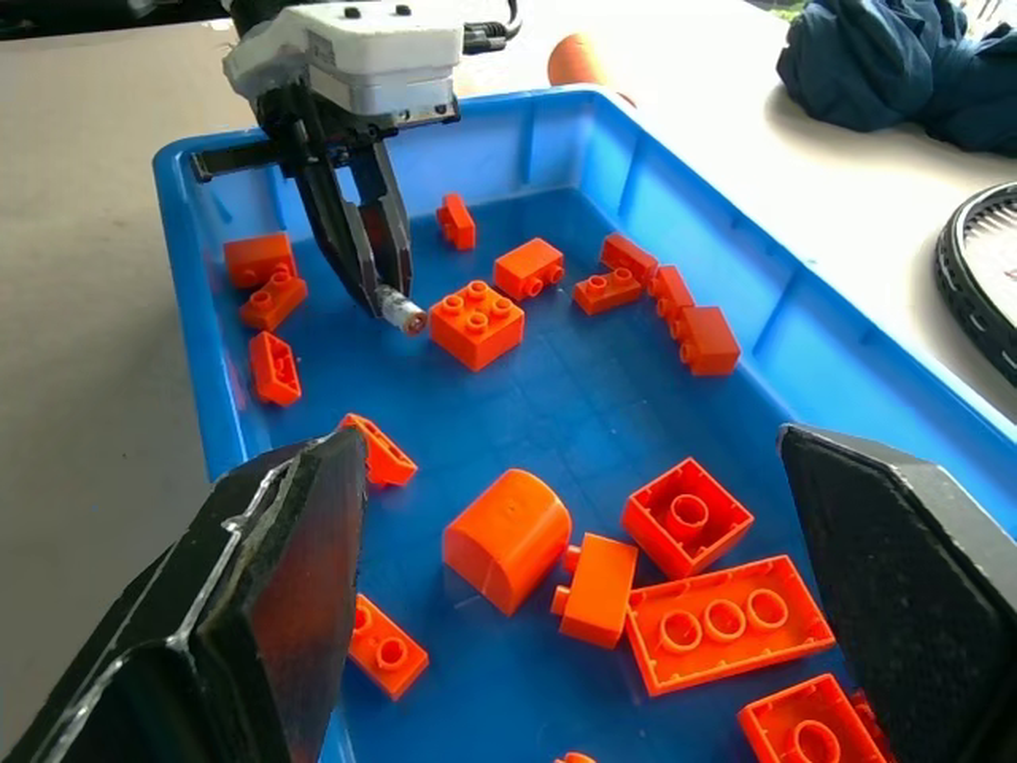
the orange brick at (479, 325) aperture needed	3.5 centimetres
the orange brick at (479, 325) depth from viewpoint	26.3 centimetres
